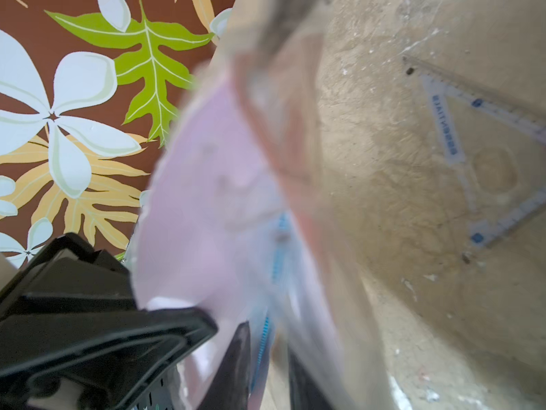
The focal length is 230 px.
Of the surface at (527, 250) and the surface at (460, 84), the camera is farther from the surface at (460, 84).
The distance between the lens and the surface at (14, 293) is 96 millimetres.
From the camera's viewpoint, the closer of the surface at (341, 374) and the surface at (69, 23) is the surface at (341, 374).
The actual distance between the surface at (460, 84) and the surface at (69, 23) is close to 507 millimetres.
